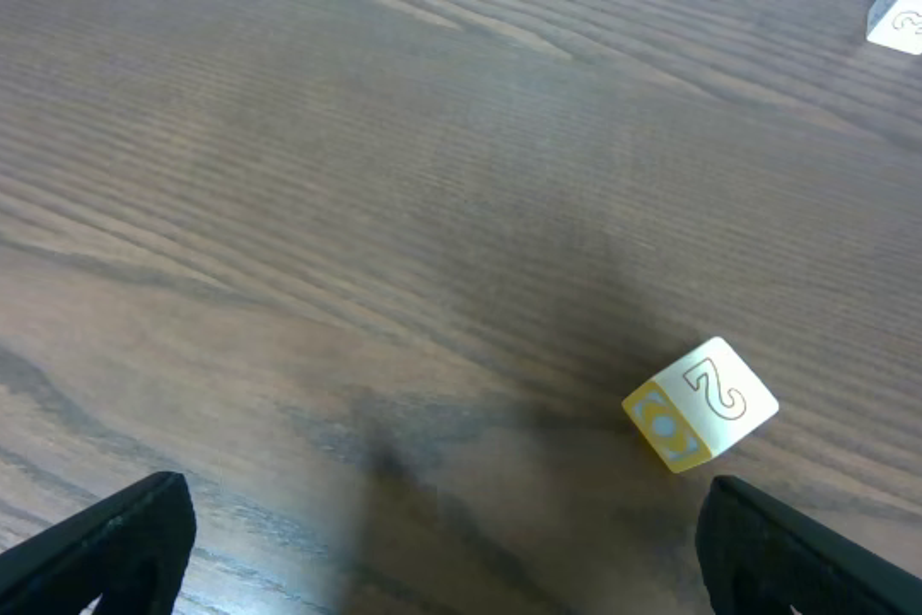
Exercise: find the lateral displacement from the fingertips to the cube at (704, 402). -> Right 82 millimeters
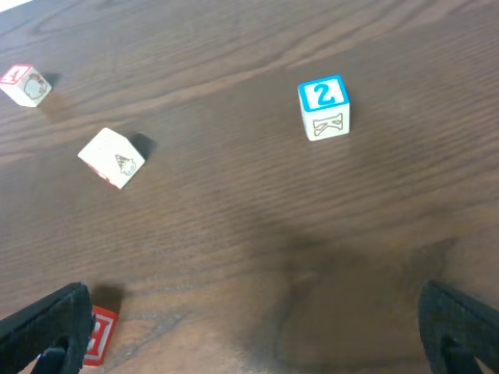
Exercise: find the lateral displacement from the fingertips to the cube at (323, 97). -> Right 47 millimeters
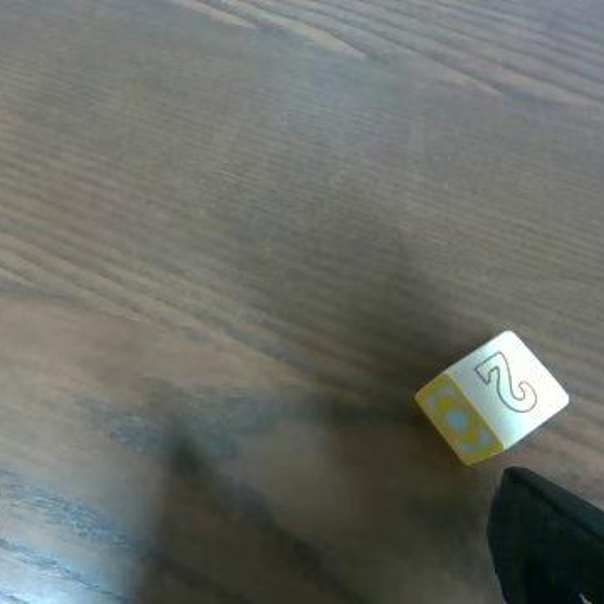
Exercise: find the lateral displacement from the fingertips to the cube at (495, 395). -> Right 82 millimeters
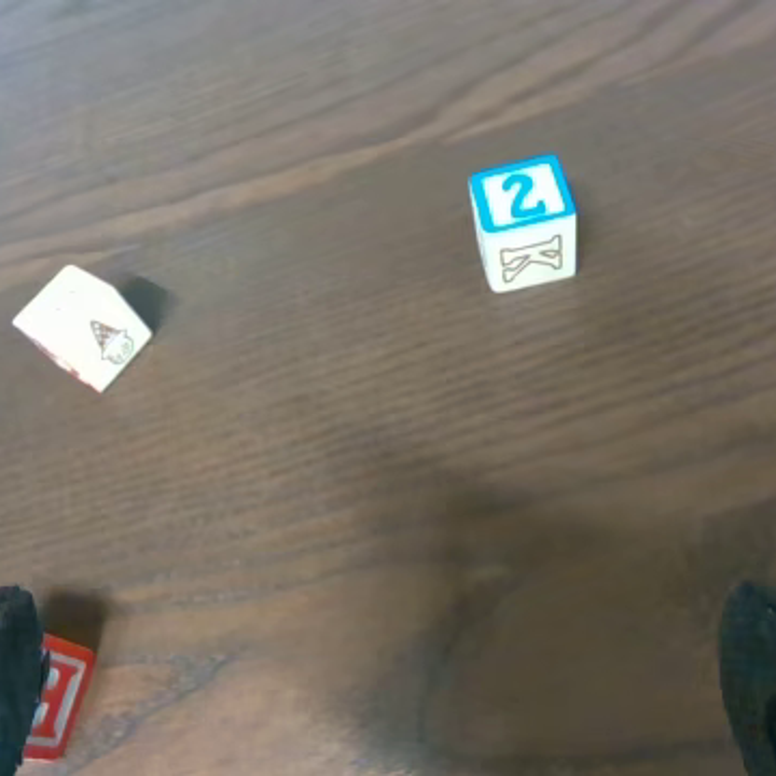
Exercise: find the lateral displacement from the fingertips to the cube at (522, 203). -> Right 47 millimeters
